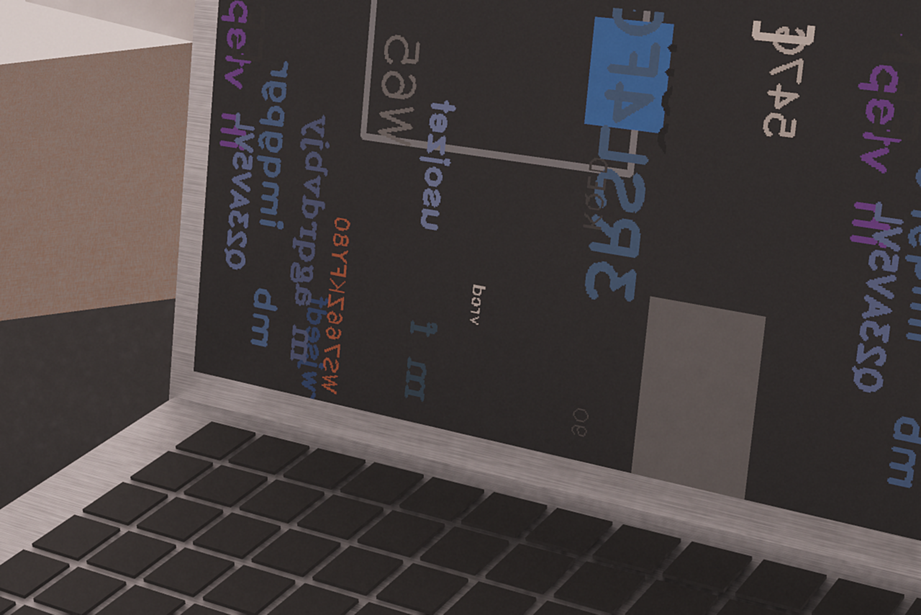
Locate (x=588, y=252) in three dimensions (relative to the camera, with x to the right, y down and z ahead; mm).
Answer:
(33, -14, 479)

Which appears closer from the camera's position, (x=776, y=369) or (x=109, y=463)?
(x=776, y=369)

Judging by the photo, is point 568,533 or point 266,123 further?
point 266,123

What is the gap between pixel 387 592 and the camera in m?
0.451

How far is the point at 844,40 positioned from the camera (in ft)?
1.436

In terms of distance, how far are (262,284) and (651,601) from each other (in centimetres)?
15.9

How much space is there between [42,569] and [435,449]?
108 mm

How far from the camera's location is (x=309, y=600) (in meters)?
0.450

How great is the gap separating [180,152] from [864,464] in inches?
129.04

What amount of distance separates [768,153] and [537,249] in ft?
0.224

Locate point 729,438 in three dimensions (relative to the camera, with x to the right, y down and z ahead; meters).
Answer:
(0.066, 0.032, 0.462)

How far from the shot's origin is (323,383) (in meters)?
0.527

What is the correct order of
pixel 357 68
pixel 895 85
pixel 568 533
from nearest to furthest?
pixel 895 85 → pixel 568 533 → pixel 357 68

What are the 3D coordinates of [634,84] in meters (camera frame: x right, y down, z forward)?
(0.043, -0.055, 0.467)

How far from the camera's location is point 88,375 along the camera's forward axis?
60.4 cm

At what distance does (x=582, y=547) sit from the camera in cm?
46.2

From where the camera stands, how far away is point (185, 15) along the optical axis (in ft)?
14.222

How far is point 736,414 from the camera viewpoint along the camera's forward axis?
461mm

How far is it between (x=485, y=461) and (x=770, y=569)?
0.292 ft

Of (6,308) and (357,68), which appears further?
(6,308)

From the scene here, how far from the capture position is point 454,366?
50.3 centimetres

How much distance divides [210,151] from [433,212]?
0.078 metres

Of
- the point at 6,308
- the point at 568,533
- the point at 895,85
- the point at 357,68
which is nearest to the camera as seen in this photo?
the point at 895,85
